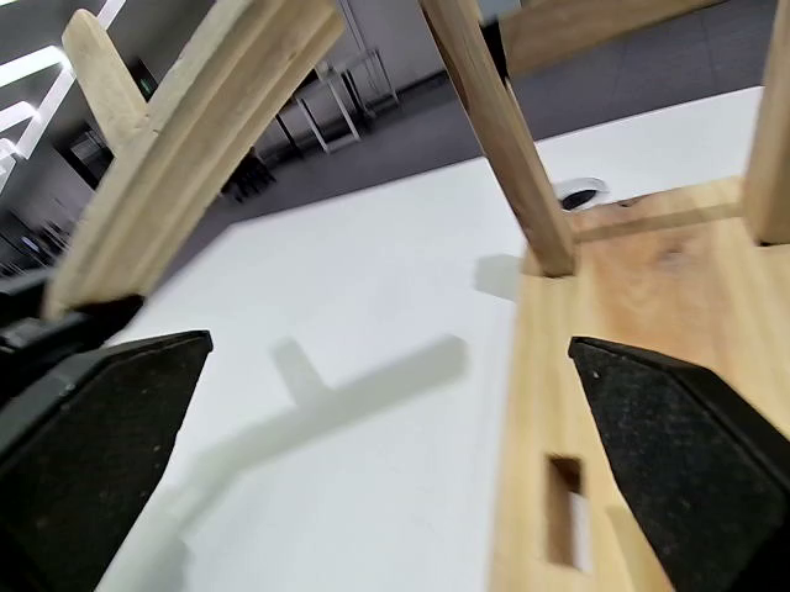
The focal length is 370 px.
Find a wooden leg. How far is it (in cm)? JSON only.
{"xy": [486, 98], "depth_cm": 16.7}
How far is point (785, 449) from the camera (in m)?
0.051
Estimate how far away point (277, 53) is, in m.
0.162
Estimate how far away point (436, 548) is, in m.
0.159
